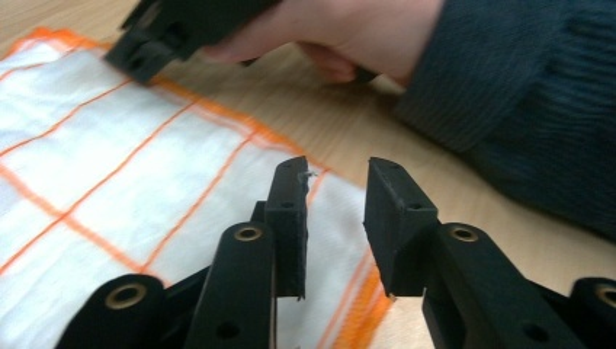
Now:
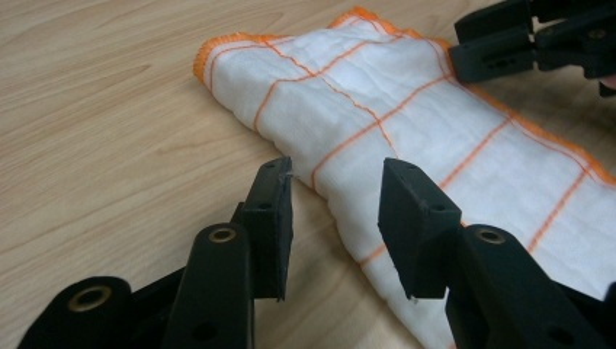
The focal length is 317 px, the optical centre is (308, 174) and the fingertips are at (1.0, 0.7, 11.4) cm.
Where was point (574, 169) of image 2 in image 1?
[235, 140]
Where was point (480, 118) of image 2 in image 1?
[150, 116]
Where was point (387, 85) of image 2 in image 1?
[42, 109]
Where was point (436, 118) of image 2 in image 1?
[91, 131]
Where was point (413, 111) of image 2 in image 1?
[66, 130]
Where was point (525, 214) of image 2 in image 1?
[168, 204]
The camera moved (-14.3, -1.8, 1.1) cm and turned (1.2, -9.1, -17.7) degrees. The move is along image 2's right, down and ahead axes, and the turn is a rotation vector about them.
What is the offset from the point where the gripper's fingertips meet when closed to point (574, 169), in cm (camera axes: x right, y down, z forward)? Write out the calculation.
Match in image 1: (235, 140)
Lens distortion: small
Without the rotation = (235, 140) rotated by (-1.2, 9.1, 17.7) degrees = (298, 135)
Parallax in x = 298 - 574 = -276 px
Pixels from centre = 298 - 308 = -10 px
Depth = (focal length · move right - pixels from centre · move ahead) / parallax = (317 · (-14.3) - (-10) · 1.1) / (-276) = (-4533.1 - (-11)) / (-276) = -4522.1 / (-276) = 16.4 cm
Right of the camera ≈ 14.0 cm
Down from the camera ≈ -0.3 cm
From the fingertips = (right, down, depth) - fingertips = (14.0, -0.3, 16.4) - (1.0, 0.7, 11.4) = (13.0, -1.0, 5.0) cm
If I closed now, would that point be between the fingertips? no
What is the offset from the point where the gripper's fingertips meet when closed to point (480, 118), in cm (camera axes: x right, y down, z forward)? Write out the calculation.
Match in image 1: (150, 116)
Lens distortion: small
Without the rotation = (150, 116) rotated by (-1.2, 9.1, 17.7) degrees = (231, 91)
Parallax in x = 231 - 480 = -249 px
Pixels from centre = 231 - 308 = -77 px
Depth = (focal length · move right - pixels from centre · move ahead) / parallax = (317 · (-14.3) - (-77) · 1.1) / (-249) = (-4533.1 - (-84.7)) / (-249) = -4448.4 / (-249) = 17.9 cm
Right of the camera = (x - centre x) · depth / focal length = (480 - 308) · 17.9 / 317 = 9.7 cm
Down from the camera = (y - centre y) · depth / focal length = (118 - 174) · 17.9 / 317 = -3.2 cm
From the fingertips = (right, down, depth) - fingertips = (9.7, -3.2, 17.9) - (1.0, 0.7, 11.4) = (8.7, -3.9, 6.5) cm
If I closed now, would that point be between the fingertips? no
